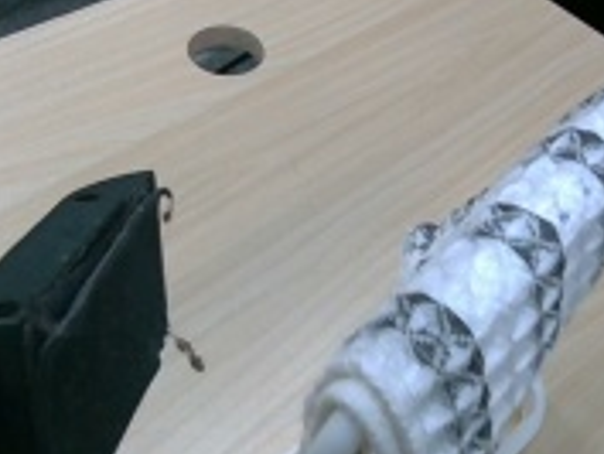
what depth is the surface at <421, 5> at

53.0 centimetres

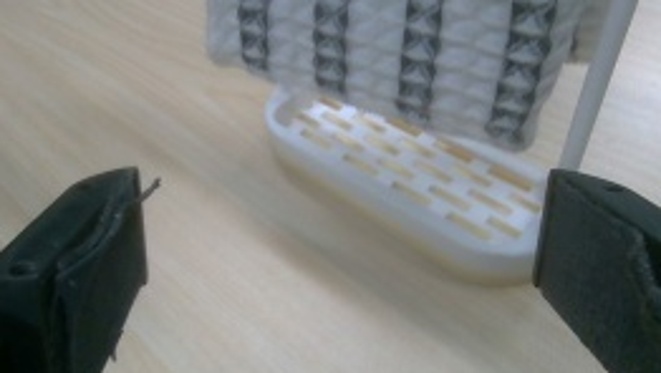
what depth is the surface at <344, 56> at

21.6 centimetres

